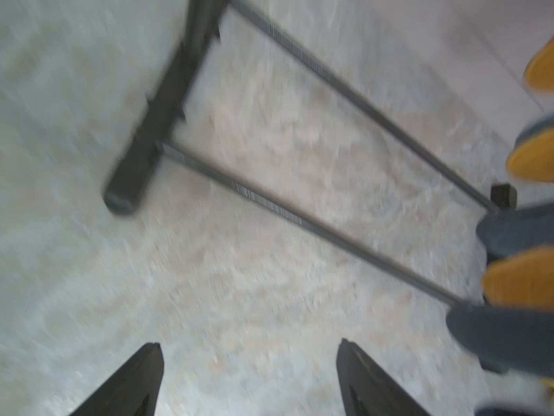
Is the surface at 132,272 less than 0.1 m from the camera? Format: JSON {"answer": false}
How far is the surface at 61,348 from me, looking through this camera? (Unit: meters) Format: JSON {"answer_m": 0.153}
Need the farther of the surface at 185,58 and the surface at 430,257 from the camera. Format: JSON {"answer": "surface at 430,257"}
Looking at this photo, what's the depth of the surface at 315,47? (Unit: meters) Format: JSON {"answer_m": 0.335}
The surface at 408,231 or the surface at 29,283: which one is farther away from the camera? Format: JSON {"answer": "surface at 408,231"}
